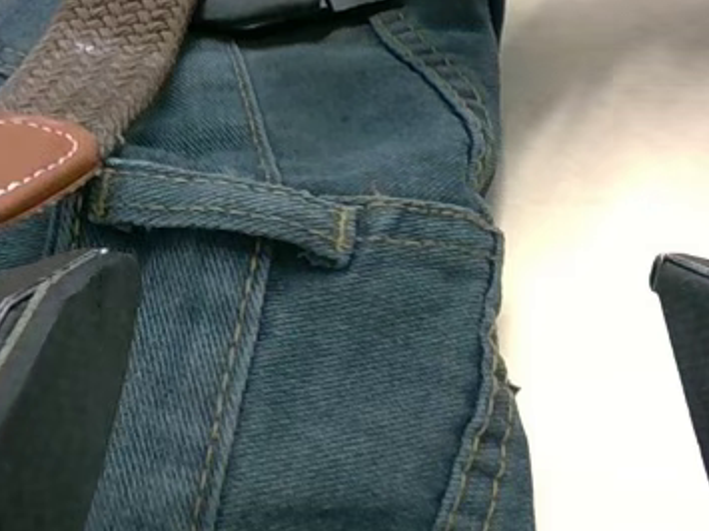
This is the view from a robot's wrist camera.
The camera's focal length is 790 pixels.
Operator: I want to know how far the spot at 254,216 is from the camera.
Robot: About 15.2 cm.
Operator: Camera distance of the spot at 418,260?
Robot: About 15.9 cm.
Operator: Need depth of the spot at 492,330 from the camera.
Robot: About 15.8 cm.
Operator: Give the depth of the spot at 454,306 relative to the camera.
Robot: About 15.7 cm.
Operator: Find the distance between the spot at 150,462 and the camera.
Robot: About 13.9 cm.
